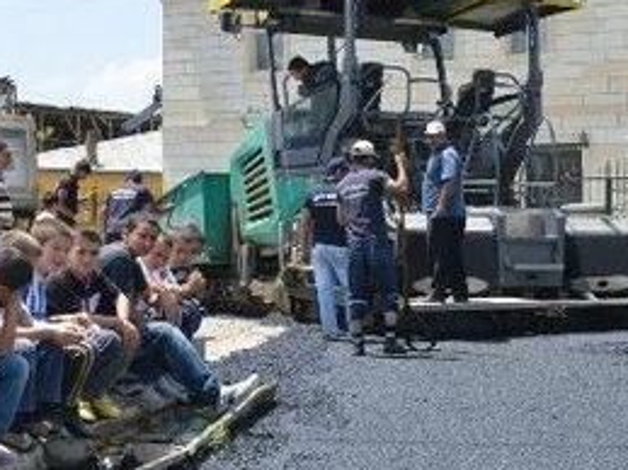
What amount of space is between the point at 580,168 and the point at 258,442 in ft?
63.0

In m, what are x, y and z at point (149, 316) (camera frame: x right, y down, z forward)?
(-0.87, 0.43, 9.11)

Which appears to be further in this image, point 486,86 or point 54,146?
point 54,146

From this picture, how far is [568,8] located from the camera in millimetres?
13638

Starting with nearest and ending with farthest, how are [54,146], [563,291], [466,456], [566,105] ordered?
[466,456]
[563,291]
[566,105]
[54,146]

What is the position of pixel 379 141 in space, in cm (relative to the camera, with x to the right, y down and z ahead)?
(49, -70, 1284)

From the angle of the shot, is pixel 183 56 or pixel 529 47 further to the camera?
pixel 183 56

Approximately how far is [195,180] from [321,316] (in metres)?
3.00

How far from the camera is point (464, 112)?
43.3ft

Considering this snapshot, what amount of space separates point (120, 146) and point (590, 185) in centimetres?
2003

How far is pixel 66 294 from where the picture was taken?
8435mm

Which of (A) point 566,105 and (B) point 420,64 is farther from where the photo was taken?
(A) point 566,105

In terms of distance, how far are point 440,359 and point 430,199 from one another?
1634 mm

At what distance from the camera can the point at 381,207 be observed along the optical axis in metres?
10.9

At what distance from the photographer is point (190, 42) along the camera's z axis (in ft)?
114

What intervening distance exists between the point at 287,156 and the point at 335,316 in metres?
1.79

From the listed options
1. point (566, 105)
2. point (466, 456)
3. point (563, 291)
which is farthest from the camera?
point (566, 105)

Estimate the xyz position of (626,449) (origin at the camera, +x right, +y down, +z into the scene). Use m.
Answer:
(1.41, 0.96, 7.64)

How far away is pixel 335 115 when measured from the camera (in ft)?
41.8

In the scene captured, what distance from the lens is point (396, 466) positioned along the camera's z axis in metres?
7.23

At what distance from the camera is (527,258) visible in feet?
40.0

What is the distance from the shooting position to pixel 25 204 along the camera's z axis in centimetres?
2230

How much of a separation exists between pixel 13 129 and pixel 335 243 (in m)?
14.2
